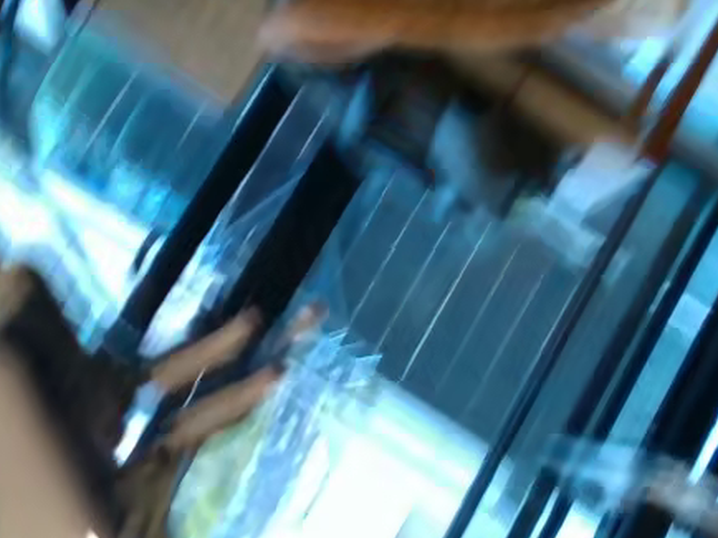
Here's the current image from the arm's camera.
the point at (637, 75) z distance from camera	2.13 m
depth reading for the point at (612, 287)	2.88 m
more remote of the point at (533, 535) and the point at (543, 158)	the point at (533, 535)
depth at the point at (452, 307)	2.94 m
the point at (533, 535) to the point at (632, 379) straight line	0.50 m
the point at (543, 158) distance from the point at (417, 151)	0.26 m
